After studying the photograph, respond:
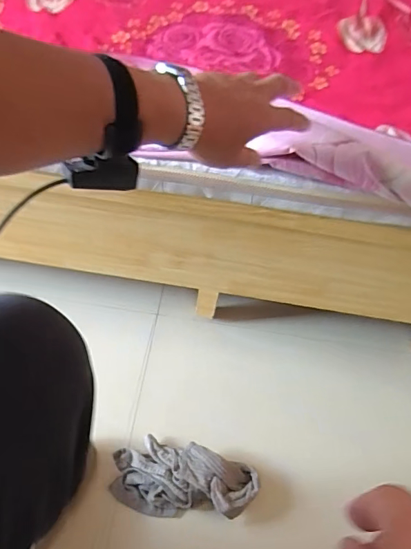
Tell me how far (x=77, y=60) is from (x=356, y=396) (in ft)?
2.33

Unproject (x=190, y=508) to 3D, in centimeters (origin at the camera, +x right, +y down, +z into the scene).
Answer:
(-2.6, 38.6, 65.8)

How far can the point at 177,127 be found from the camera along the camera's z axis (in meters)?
0.42

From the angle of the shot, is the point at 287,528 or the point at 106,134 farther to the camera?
the point at 287,528

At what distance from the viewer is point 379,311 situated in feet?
2.60

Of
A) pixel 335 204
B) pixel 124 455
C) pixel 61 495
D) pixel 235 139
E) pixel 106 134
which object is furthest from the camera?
pixel 124 455

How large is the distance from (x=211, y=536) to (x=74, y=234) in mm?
547

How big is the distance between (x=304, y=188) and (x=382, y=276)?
0.747ft

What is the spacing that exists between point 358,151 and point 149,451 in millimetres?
546

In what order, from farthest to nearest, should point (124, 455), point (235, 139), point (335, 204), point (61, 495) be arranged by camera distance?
point (124, 455) > point (335, 204) > point (235, 139) > point (61, 495)

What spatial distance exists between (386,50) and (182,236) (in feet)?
1.68

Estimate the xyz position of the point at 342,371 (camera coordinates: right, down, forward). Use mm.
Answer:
(269, 197, 846)

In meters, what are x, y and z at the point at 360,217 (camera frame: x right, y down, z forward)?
(0.213, -0.073, 0.628)

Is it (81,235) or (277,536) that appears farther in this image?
(81,235)

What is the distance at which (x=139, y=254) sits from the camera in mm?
761

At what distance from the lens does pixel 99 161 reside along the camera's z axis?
41.6 centimetres

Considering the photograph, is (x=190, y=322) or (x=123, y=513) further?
(x=190, y=322)

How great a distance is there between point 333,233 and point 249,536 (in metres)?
0.49

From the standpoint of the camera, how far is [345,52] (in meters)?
0.83

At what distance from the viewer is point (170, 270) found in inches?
30.82

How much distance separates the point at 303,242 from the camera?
2.246 ft

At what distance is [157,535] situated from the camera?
0.64 metres

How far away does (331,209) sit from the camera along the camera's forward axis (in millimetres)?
621
